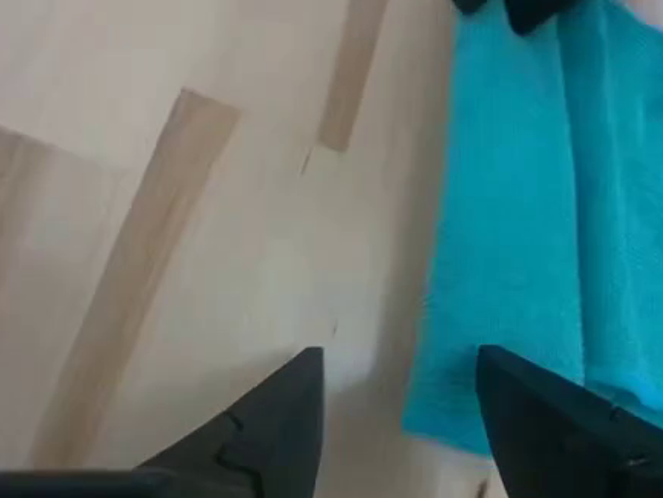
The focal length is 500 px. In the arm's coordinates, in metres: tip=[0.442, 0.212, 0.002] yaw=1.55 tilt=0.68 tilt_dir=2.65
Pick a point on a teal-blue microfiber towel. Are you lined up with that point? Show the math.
Teal-blue microfiber towel: pixel (636, 261)
Spot straight below the gripper: (372, 366)
Gap right in the picture ≈ 0.083 m
Gap up in the picture ≈ 0.033 m
Picture right, in the arm's axes = (cos(yaw), sin(yaw)) = (cos(1.55), sin(1.55)) = (0.021, 1.000)
Picture up, in the arm's axes = (-sin(yaw), cos(yaw)) = (-1.000, 0.021)
Move = gap right × picture right + gap up × picture up = 0.083 × (0.021, 1.000) + 0.033 × (-1.000, 0.021) = (-0.031, 0.084) m
New position = tip + move = (0.442, 0.212) + (-0.031, 0.084) = (0.411, 0.296) m
Length of the move = √((-0.031)² + 0.084²) = 0.090 m
Lined up (within 0.02 m)? 0.090 ≥ 0.02, so no
